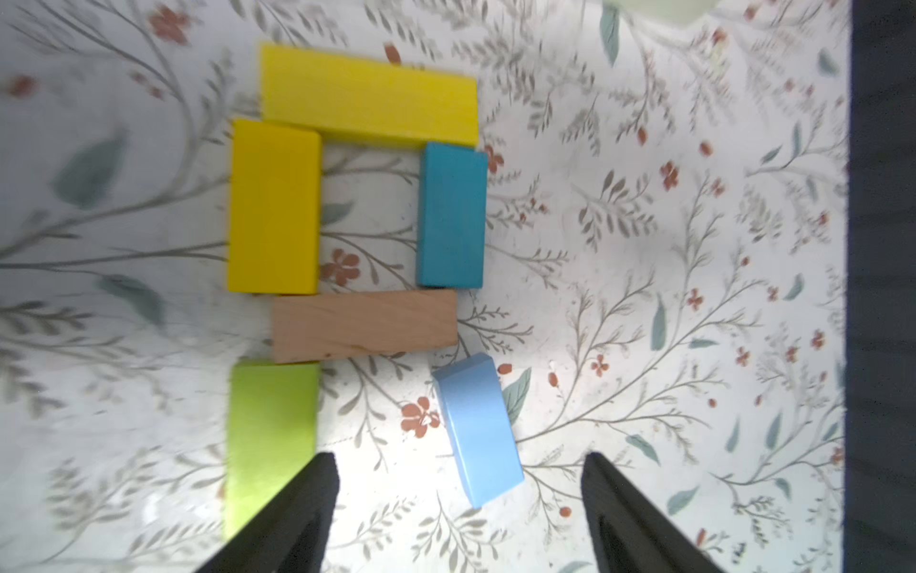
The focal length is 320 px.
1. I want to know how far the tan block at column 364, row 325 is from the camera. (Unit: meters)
0.133
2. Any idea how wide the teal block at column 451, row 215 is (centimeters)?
3.1
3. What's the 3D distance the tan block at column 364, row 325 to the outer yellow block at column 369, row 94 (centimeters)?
9.0
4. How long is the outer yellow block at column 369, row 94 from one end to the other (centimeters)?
8.8
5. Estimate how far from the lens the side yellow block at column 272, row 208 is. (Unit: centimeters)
12.1
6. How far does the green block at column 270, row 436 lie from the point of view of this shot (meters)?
0.121
